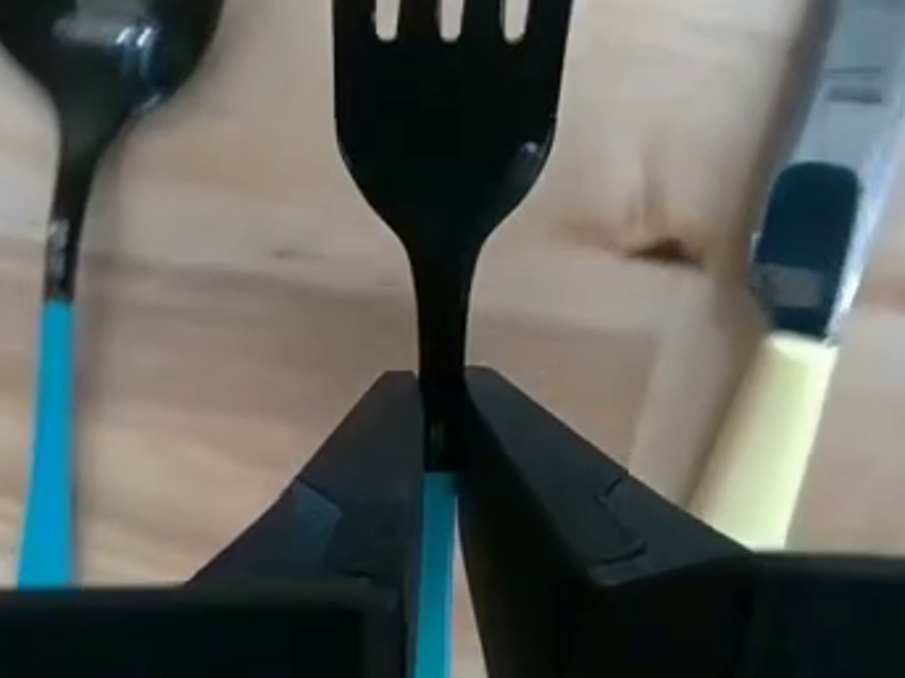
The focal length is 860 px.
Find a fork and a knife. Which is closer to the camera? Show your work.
Fork: at (443, 98), depth ~ 9.9 cm
Knife: at (856, 82), depth ~ 11.9 cm
Depths: 9.9 < 11.9
Closer: fork
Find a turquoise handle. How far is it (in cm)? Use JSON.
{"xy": [46, 553], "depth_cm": 15.2}
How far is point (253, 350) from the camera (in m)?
0.140
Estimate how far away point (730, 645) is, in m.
0.040
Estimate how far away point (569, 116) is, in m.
0.126
